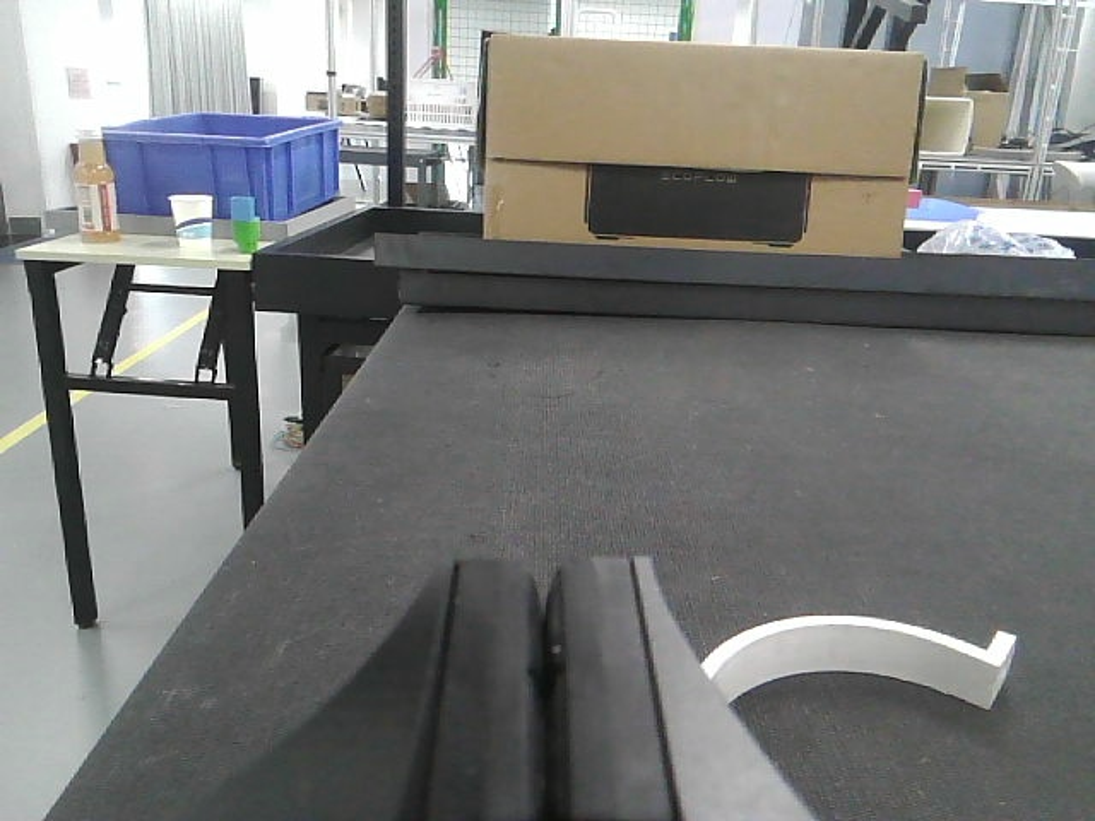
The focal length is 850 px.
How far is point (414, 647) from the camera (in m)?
0.090
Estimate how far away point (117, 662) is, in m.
1.435
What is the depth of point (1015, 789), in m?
0.307
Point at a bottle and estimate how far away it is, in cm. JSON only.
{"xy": [96, 200], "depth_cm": 135.3}
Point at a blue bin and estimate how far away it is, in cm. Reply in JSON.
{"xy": [279, 161], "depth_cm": 146.8}
